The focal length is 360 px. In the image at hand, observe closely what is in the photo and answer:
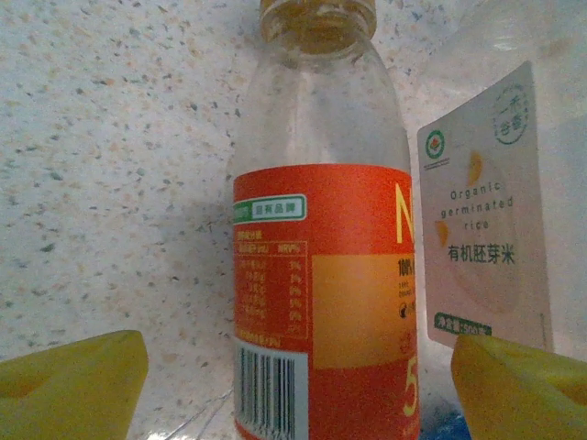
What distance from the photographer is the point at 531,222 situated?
0.09 metres

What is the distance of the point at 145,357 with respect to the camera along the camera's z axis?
9.4 cm

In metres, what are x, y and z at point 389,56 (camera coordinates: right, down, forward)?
(0.043, -0.073, 0.160)

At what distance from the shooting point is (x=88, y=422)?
0.07 m

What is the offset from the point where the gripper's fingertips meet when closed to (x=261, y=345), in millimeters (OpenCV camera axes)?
(-10, -1, 3)

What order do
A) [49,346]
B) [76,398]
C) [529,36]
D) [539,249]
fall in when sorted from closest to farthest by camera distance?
[76,398] < [539,249] < [49,346] < [529,36]

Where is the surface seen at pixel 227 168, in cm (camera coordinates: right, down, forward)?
(-2.6, -2.0, 14.2)

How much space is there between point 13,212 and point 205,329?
80mm

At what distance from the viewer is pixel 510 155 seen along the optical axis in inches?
3.86

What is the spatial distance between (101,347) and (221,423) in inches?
3.20

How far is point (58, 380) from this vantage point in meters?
0.07

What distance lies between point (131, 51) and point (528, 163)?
0.454ft

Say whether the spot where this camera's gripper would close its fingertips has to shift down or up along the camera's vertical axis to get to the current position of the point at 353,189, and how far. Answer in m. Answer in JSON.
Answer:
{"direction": "up", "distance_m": 0.042}

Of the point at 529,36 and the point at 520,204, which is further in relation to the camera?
the point at 529,36

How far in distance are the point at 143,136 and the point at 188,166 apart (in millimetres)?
20

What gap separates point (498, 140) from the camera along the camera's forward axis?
0.336 ft

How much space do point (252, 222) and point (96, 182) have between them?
6.9 centimetres

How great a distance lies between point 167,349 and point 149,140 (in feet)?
0.26

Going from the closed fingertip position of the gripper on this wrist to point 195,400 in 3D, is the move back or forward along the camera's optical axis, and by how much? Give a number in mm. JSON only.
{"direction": "forward", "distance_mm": 44}

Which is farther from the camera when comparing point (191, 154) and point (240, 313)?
point (191, 154)

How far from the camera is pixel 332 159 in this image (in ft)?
0.32

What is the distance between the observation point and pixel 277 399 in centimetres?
9.2

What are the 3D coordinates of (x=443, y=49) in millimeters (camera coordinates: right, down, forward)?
(70, -80, 166)

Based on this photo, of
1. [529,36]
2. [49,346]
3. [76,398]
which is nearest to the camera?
[76,398]

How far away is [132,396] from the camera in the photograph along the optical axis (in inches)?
3.44

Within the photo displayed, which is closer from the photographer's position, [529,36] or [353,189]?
[353,189]

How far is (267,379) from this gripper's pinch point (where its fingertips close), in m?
0.01
